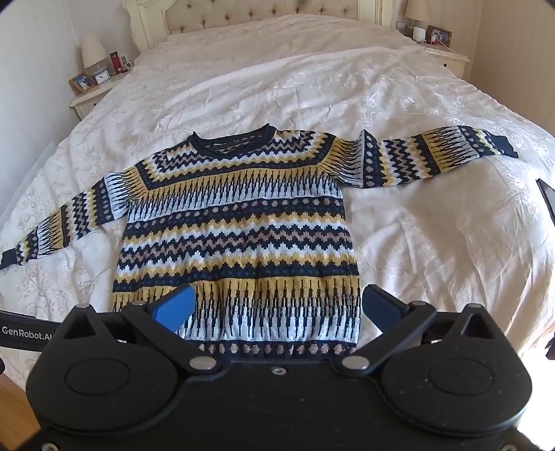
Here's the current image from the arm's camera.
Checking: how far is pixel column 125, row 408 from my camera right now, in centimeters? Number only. 3.6
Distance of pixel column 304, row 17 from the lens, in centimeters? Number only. 114.1
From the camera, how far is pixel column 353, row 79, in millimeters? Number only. 724
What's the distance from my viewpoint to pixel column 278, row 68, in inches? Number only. 31.8
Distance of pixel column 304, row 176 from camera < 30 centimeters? nope
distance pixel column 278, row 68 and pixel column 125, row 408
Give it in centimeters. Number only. 98.3
